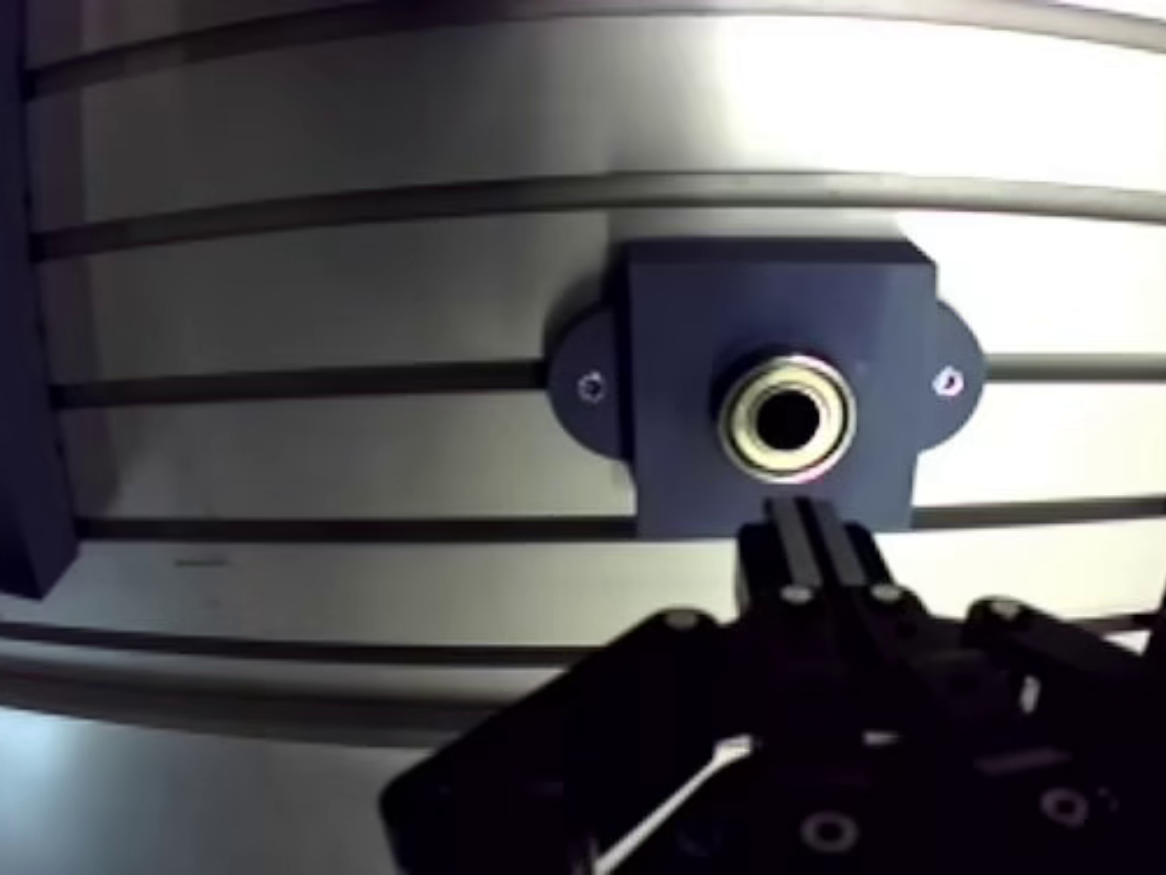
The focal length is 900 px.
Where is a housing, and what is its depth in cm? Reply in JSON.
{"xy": [697, 315], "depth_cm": 21.0}
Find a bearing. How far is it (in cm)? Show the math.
Pixel: (743, 415)
Opposite edges: (717, 417), (855, 417)
Size in pixels = 855 − 717 = 138 px
True size ≈ 3.5 cm
Depth = focal length × true size ÷ size in pixels = 900 × 3.5 ÷ 138 = 22.8 cm
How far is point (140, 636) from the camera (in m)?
0.296
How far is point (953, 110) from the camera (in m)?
0.209
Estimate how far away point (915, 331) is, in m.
0.212
